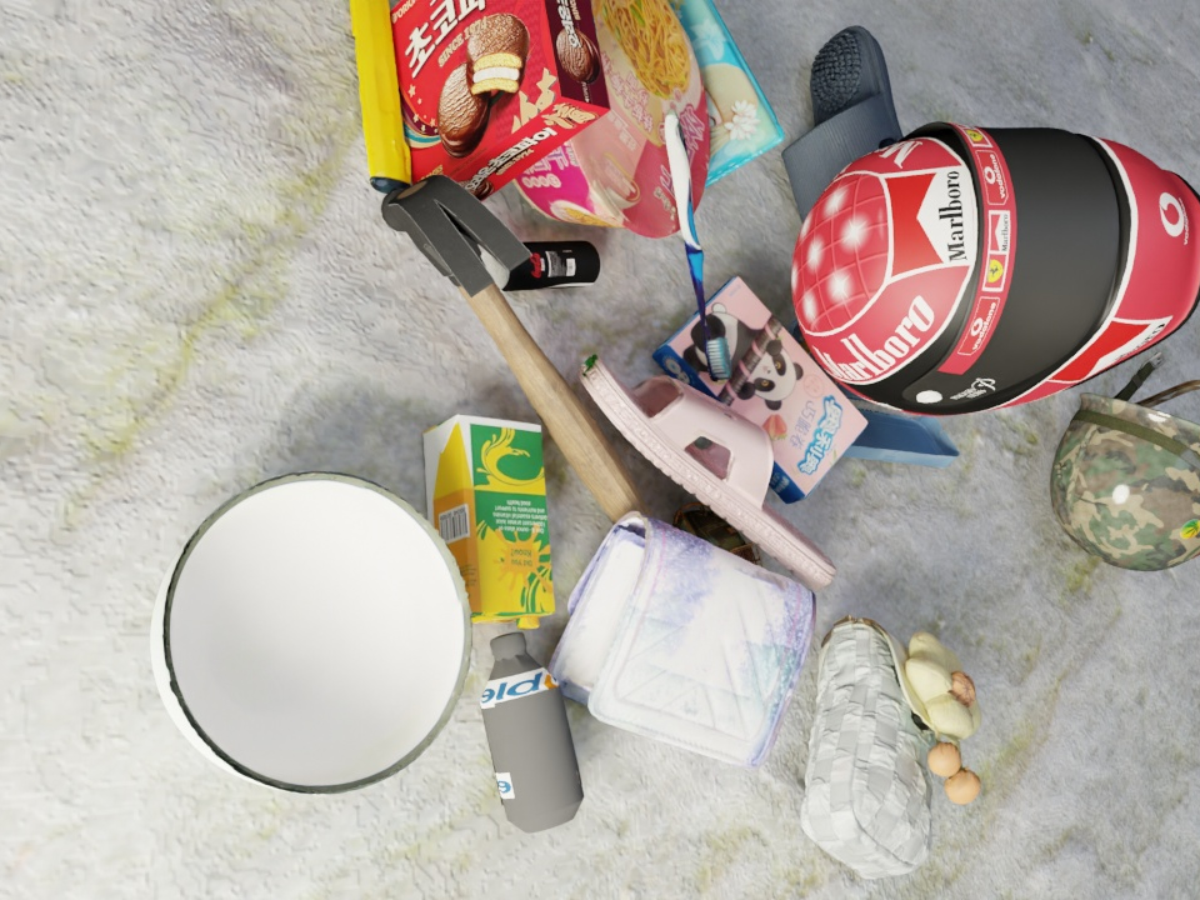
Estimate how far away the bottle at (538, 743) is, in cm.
65.8
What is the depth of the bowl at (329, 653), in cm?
56.5
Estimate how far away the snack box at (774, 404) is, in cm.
85.7
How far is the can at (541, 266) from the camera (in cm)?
76.3
